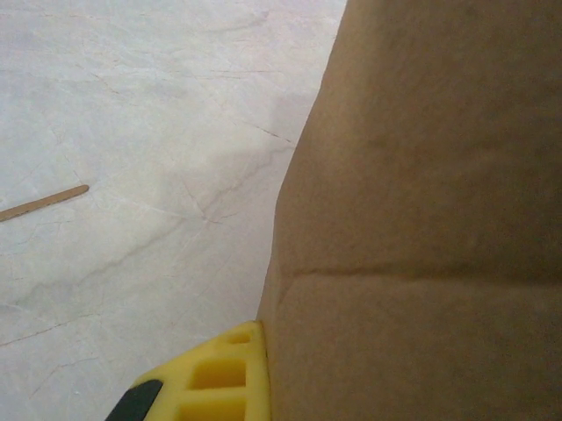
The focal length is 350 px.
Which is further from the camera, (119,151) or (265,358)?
(119,151)

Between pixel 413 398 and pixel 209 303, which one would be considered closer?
pixel 413 398

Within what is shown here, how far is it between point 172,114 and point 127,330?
11.9 centimetres

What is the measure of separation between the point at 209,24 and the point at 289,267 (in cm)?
23.4

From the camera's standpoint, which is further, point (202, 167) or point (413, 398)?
point (202, 167)

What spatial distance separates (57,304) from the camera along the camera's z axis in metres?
0.127

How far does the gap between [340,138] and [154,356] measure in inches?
4.07

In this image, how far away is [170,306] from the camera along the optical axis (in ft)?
0.442

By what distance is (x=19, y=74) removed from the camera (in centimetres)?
19.0

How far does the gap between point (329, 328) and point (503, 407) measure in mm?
28

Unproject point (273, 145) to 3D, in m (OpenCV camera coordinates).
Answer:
(-0.001, -0.037, 0.194)

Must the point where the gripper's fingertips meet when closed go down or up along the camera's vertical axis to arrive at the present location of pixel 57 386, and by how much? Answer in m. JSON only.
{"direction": "down", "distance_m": 0.023}

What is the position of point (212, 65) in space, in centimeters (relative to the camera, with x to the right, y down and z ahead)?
(-4.2, -9.6, 22.5)

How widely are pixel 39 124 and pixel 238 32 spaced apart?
0.149 metres

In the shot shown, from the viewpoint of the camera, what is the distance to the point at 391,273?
0.175 ft

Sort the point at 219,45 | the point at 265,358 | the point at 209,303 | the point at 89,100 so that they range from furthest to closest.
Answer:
the point at 219,45 > the point at 89,100 > the point at 209,303 > the point at 265,358

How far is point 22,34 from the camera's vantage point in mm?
209

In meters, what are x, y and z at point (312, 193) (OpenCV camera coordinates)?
(0.008, -0.004, 0.078)

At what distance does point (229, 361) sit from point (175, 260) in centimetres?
8.2

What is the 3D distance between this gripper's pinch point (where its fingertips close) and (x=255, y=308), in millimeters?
48

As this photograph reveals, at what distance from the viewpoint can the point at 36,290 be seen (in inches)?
5.08

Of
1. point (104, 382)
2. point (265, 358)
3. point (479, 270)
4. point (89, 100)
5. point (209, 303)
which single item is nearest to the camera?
point (479, 270)

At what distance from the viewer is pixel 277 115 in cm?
20.8

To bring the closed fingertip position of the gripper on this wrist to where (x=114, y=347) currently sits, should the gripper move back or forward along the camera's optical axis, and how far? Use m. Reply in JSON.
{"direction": "forward", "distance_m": 0.030}

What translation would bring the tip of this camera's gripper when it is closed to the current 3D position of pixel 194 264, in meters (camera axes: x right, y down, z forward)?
(-0.035, -0.013, 0.053)

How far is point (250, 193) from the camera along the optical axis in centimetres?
17.2

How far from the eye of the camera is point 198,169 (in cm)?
17.5
